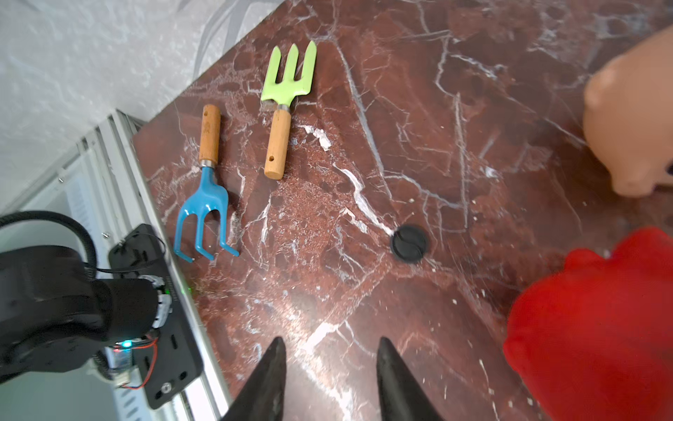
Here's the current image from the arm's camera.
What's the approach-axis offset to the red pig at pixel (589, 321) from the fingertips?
2.8 centimeters
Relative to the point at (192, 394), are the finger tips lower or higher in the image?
Higher
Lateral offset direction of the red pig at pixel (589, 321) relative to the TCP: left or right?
Right
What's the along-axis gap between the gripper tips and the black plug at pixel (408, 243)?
13.6 centimeters
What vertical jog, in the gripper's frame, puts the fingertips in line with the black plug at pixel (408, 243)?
Down: 4.4 centimeters
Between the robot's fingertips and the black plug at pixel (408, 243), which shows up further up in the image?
The black plug at pixel (408, 243)
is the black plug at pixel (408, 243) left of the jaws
No
